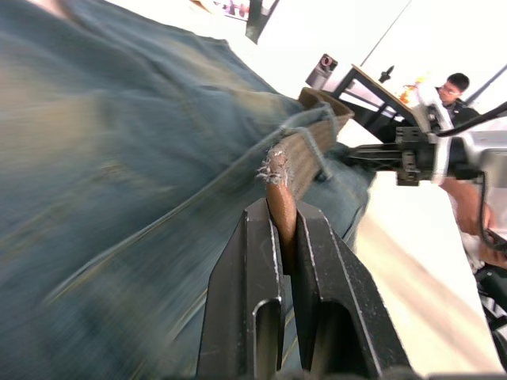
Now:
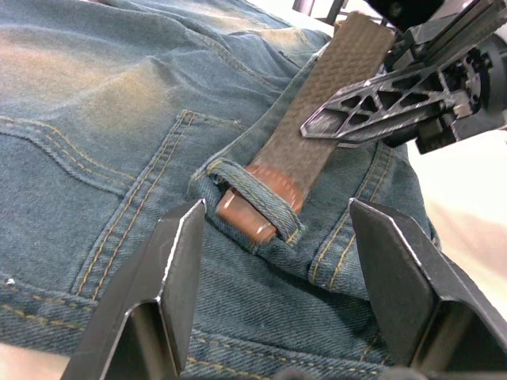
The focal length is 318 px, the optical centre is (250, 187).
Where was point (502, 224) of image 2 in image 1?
[455, 325]
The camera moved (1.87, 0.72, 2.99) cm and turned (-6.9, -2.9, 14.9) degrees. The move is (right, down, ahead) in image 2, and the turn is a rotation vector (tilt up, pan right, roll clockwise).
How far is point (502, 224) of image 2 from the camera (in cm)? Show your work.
In image 1: (455, 325)
Lens distortion: too large to triangulate
Depth ~ 21.7 cm
